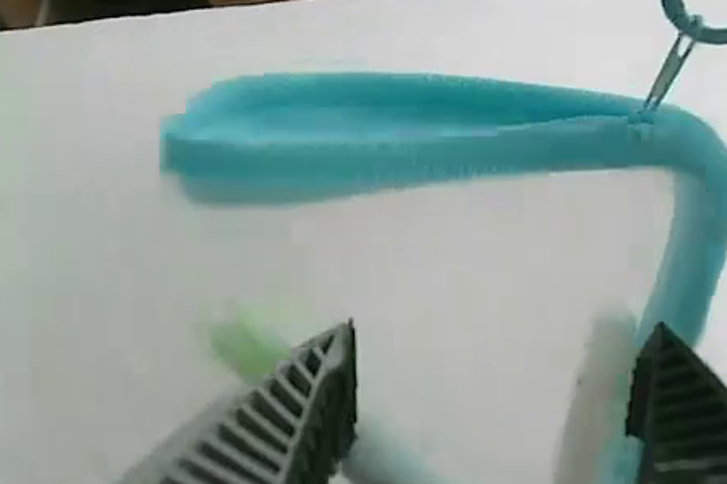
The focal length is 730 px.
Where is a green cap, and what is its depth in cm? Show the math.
Pixel: (249, 346)
Edge pixels: (229, 365), (262, 328)
Span in the image = sqrt((262 - 229)**2 + (365 - 328)**2) = 50 px
Actual span ~ 2.2 cm
Depth = focal length * actual span / span in the image = 730 * 2.2 / 50 = 32.1 cm
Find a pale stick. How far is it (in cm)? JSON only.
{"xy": [589, 405], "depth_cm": 31.8}
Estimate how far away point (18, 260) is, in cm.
37.0
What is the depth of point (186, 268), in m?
0.365
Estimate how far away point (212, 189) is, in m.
0.399
